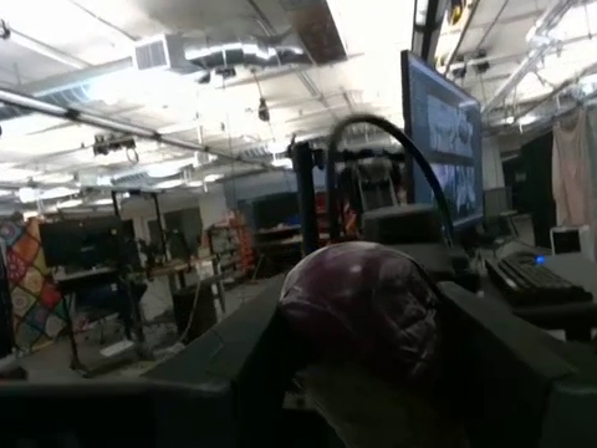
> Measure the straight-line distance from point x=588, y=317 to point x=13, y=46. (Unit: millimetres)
4348 mm
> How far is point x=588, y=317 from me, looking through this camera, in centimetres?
73.9 cm
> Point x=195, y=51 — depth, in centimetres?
353.8 cm
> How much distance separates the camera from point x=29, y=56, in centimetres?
364.4 cm
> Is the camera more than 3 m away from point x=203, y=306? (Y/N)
Y
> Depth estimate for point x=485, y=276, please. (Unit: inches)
43.9 in
